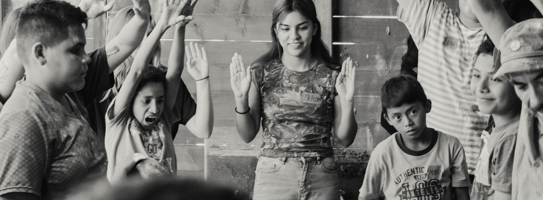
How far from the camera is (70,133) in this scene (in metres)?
2.79

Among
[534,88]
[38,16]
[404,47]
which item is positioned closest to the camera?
[534,88]

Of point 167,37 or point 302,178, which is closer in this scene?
point 302,178

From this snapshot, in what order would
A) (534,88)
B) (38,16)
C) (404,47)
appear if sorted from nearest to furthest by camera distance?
(534,88), (38,16), (404,47)

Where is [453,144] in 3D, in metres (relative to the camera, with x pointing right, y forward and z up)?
(0.77, 3.87, -0.18)

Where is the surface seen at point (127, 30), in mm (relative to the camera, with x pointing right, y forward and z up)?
(-628, 4083, 305)

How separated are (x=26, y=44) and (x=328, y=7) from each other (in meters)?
3.36

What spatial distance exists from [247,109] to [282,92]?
0.70ft

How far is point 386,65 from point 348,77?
5.79 ft

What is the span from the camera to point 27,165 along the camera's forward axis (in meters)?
2.67

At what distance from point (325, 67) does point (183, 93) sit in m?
0.78

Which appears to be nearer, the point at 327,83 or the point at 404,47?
the point at 327,83

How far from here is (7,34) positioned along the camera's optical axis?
3364mm

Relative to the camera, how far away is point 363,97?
6065mm

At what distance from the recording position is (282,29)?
14.5ft

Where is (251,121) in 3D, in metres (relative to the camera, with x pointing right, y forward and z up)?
(-0.10, 4.44, -0.10)

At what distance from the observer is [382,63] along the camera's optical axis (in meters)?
6.07

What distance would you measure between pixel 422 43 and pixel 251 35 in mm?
2279

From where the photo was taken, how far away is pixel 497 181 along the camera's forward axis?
2.99 meters

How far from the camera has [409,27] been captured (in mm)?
4016

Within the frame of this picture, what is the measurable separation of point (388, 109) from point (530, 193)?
1.54 meters

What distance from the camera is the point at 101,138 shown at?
3.94 metres
